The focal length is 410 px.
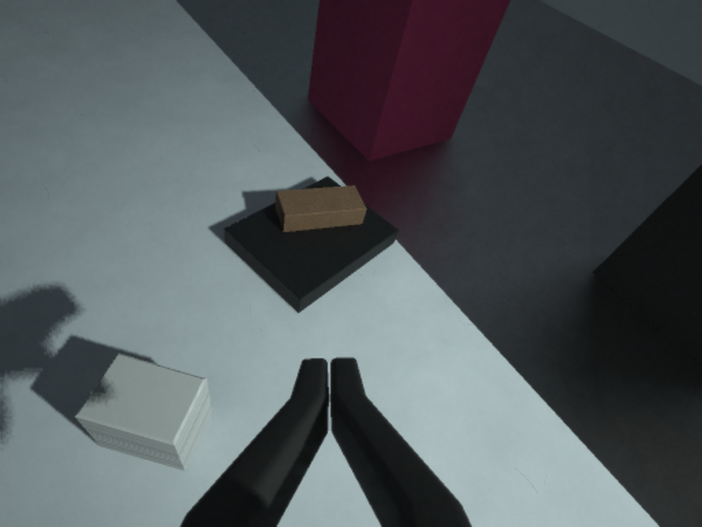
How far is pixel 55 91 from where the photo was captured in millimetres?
477

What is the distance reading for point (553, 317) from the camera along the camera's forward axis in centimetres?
140.9

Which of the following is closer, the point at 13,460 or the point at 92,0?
the point at 13,460

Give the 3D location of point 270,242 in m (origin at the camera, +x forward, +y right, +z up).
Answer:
(0.364, -0.071, 0.019)

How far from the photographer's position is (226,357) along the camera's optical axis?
0.309 metres

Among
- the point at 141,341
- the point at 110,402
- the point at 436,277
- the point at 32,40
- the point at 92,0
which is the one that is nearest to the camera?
the point at 110,402

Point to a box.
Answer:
(318, 207)

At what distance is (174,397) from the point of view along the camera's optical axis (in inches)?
9.10

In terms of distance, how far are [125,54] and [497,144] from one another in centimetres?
189.9

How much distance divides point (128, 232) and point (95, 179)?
3.22 inches

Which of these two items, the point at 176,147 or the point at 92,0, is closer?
the point at 176,147

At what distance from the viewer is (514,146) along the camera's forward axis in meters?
2.131

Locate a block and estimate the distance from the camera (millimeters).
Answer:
(147, 411), 224 millimeters

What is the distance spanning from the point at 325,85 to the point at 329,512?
187.2cm

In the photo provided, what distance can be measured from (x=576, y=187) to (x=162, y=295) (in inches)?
82.96

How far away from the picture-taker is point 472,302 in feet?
4.535

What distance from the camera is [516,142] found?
216.2 cm

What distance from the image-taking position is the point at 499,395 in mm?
333

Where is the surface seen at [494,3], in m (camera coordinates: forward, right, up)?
(1.547, 0.540, 0.979)
